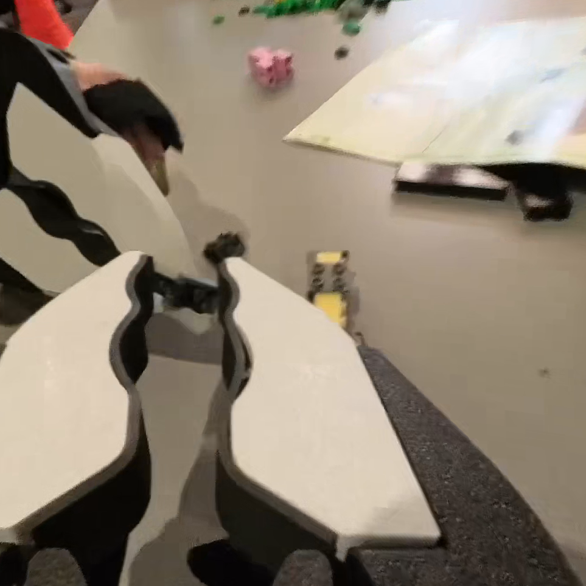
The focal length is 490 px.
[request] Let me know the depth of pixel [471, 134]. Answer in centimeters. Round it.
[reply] ~29 centimeters
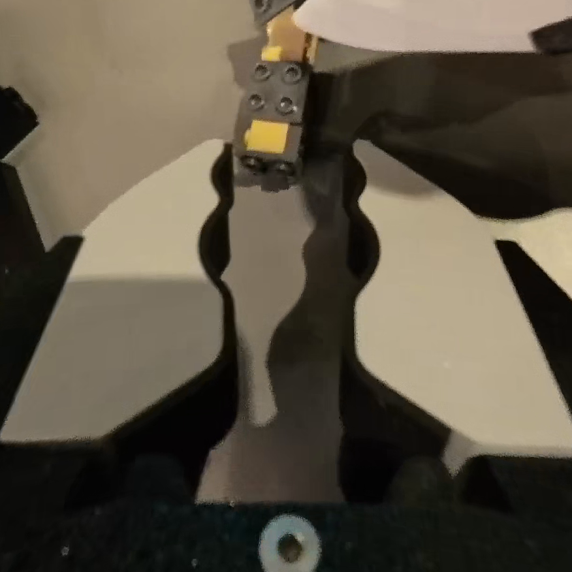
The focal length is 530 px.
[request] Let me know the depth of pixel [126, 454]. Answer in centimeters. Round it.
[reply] ~7 centimeters
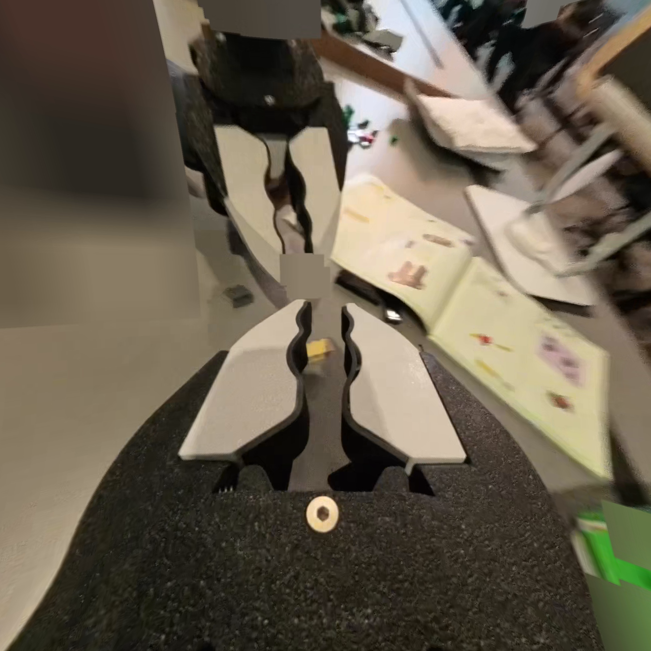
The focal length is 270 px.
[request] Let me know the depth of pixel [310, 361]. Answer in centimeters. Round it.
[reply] ~21 centimeters
